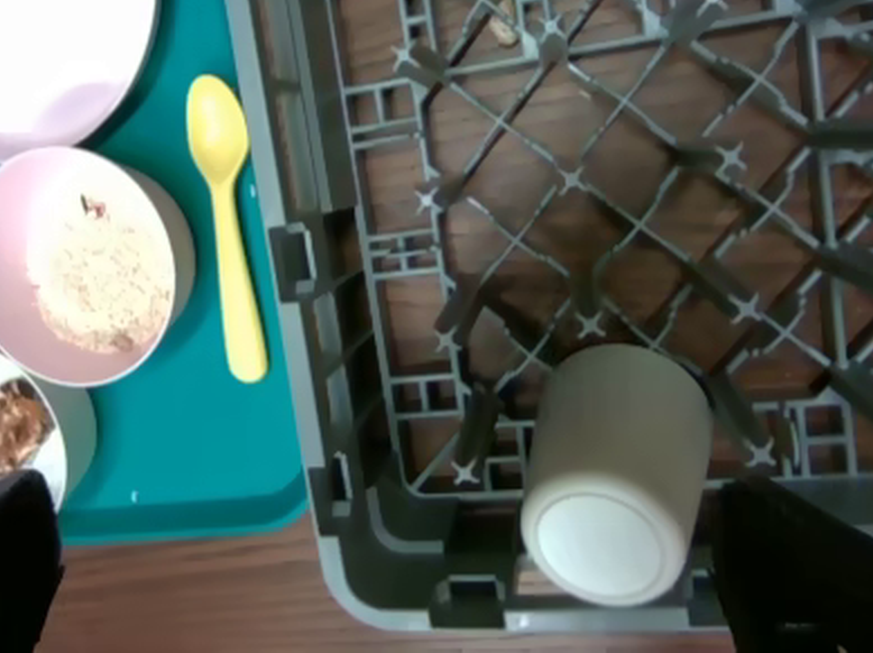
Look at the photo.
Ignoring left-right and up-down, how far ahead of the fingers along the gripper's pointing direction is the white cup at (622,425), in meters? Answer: 0.146 meters
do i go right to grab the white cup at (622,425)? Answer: yes
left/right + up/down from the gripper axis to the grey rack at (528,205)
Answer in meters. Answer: 0.066 meters right, 0.054 meters down
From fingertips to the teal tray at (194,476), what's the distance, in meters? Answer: 0.349 meters
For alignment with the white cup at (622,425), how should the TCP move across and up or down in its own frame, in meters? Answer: 0.087 meters right, 0.101 meters down
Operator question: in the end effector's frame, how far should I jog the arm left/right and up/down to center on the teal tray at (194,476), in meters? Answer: 0.109 meters left, 0.220 meters down
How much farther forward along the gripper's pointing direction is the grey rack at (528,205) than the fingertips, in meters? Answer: 0.248 meters
